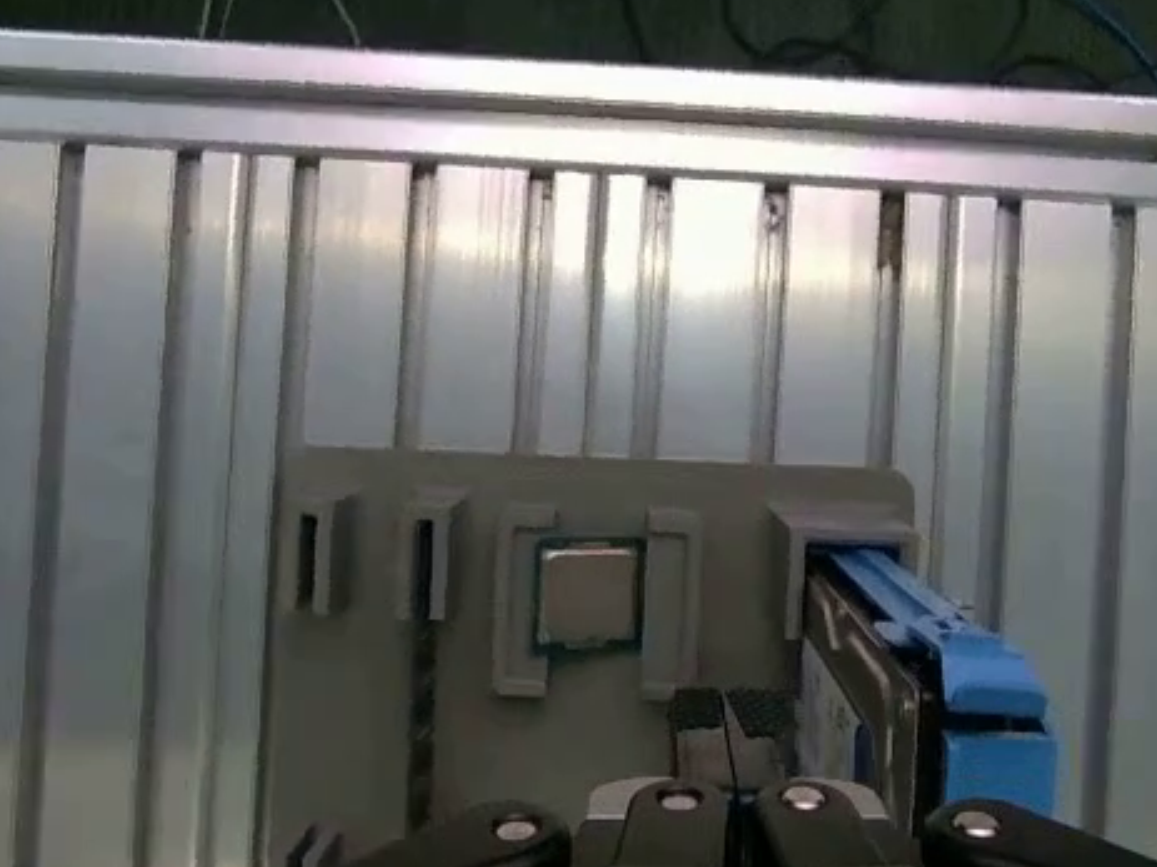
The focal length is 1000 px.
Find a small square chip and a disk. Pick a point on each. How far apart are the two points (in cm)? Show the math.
Small square chip: at (590, 595), depth: about 31.6 cm
Disk: at (885, 685), depth: about 19.8 cm
Difference in the image plane: about 6.8 cm
Depth difference = 31.6 - 19.8 = 11.8 cm
Distance = sqrt(difference in the image plane^2 + depth difference^2) = sqrt(6.8^2 + 11.8^2) = 13.6 cm
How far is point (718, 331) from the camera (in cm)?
33.6
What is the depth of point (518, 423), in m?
0.337
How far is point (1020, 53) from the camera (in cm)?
118.9
